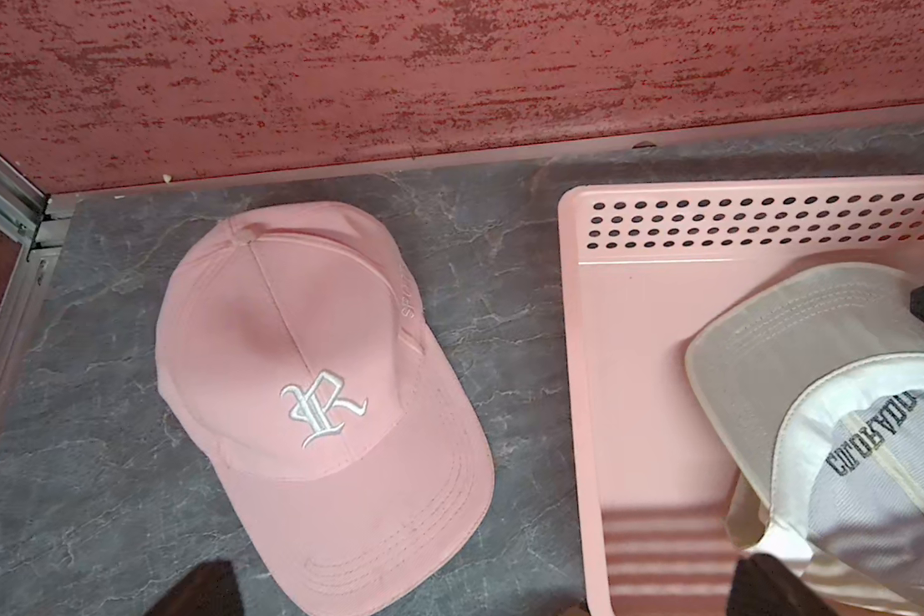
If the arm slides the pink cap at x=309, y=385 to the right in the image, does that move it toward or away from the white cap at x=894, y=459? toward
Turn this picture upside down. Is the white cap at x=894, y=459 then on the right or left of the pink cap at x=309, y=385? left
